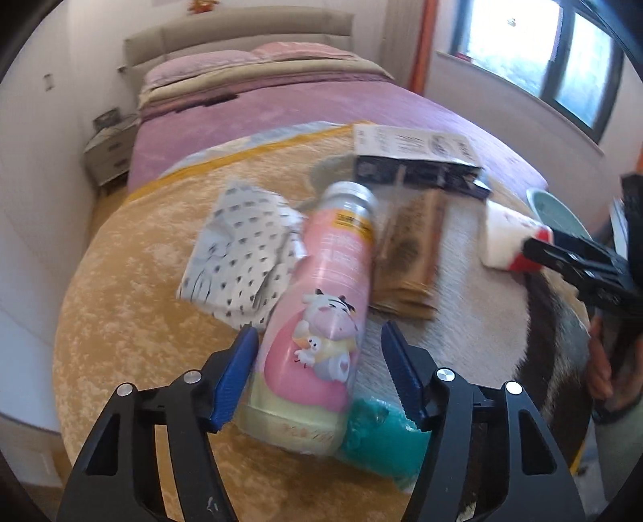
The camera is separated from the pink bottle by 0.078 meters.
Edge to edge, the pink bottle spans 0.039 meters.
